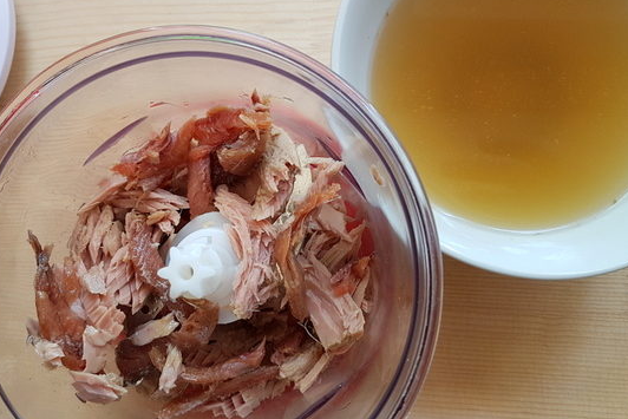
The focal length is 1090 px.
| est. length of the dark brown meat piece at pixel column 58, row 305 | 0.04m |
| length estimate for the flaked tuna piece at pixel column 295, row 243 | 0.04m |
| width across the shredded tuna at pixel column 267, row 286 | 0.10m |
